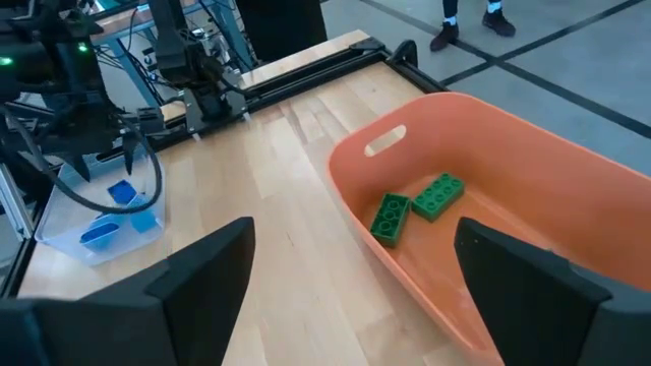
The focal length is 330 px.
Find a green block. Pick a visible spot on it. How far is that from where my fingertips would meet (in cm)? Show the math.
Where the fingertips would meet: pixel (357, 236), depth ≈ 10.9 cm
Green block: pixel (444, 191), depth ≈ 40.0 cm
Forward = object depth - fingertip depth = 40.0 - 10.9 = 29.1 cm
Right of the fingertips ≈ 13.5 cm
Down from the fingertips ≈ -0.5 cm
Straight-line distance = √(forward² + right² + down²) = √(29.1² + 13.5² + (-0.5)²) = 32.1 cm
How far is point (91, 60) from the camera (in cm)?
37.3
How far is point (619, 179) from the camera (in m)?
0.260
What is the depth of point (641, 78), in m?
1.689
